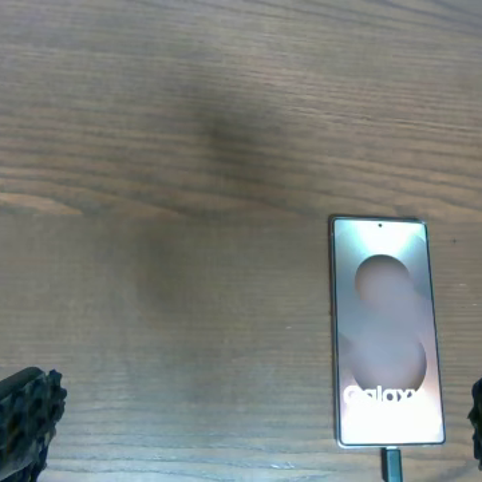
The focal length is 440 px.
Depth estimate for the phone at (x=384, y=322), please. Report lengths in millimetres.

317

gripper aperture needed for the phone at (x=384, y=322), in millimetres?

77

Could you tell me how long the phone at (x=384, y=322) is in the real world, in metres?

0.162

